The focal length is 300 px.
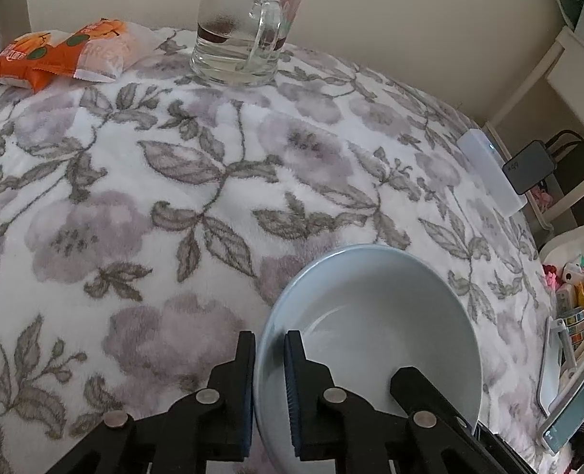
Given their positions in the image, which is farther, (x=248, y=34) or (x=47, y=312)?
(x=248, y=34)

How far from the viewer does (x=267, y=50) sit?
0.692ft

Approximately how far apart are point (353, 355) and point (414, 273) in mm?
49

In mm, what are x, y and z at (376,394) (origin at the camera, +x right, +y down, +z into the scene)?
(46, 80, 133)

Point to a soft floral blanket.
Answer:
[113,202]

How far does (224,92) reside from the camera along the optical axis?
22.3cm

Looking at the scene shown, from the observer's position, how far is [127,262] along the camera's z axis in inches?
5.38

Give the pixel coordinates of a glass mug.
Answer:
(249, 26)

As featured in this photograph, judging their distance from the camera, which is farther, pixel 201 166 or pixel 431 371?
pixel 201 166

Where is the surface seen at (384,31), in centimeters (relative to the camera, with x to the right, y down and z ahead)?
(13.4, -28.8, 32.2)

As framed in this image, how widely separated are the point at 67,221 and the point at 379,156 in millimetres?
239

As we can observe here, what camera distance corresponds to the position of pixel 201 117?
0.198 metres

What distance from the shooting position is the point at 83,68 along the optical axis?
0.170 metres

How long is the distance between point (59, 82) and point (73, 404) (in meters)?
0.261

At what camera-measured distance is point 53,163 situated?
14.6 centimetres

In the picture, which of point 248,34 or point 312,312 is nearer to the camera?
point 312,312

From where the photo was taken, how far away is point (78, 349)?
0.108 metres

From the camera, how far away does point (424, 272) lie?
13.2 centimetres

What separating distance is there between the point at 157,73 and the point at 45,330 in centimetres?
22.4
